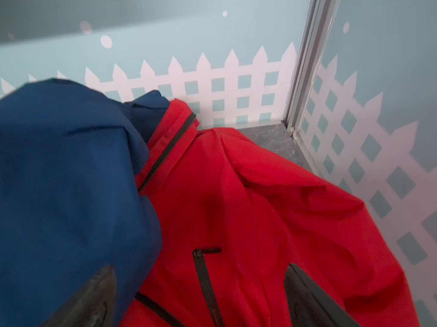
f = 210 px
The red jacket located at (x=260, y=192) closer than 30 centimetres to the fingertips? yep
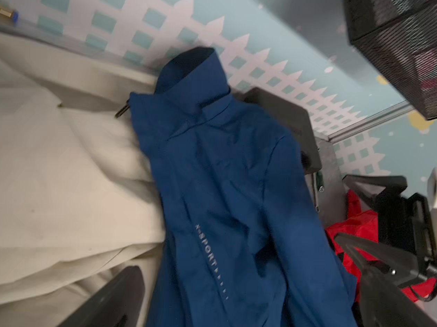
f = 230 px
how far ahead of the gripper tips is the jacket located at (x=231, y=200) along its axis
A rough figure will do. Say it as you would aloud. twenty-two centimetres
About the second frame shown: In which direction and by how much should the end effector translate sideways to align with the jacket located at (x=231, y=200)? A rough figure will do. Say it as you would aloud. three centimetres left
